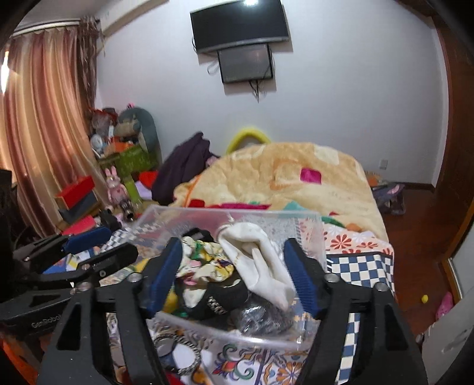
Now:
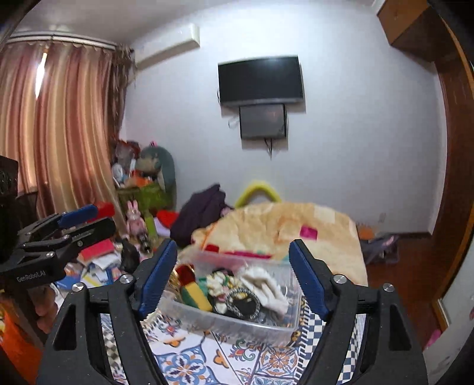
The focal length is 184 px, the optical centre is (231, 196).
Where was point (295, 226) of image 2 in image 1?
[294, 168]
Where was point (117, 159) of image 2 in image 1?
[95, 129]
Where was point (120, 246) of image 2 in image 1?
[98, 219]
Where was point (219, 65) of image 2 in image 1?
[192, 13]
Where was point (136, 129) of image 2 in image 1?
[110, 95]
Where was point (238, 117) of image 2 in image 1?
[218, 62]
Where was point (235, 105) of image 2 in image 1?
[213, 50]
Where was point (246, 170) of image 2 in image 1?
[232, 117]
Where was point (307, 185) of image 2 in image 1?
[301, 128]
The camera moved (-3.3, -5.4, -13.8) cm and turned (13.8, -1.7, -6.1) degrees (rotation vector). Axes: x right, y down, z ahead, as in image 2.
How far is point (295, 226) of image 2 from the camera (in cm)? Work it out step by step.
Match in image 1: (294, 168)
Lens distortion: small
Corrected for the turn = (294, 168) rotated by (-13.8, 1.7, 6.1) degrees = (300, 220)
Shift in y = 220 - 226 = -6 px, too small to triangulate
Depth ~ 80.7 cm
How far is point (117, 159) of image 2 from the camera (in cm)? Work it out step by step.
Match in image 1: (95, 129)
Lens distortion: too large to triangulate
Depth ~ 181.6 cm
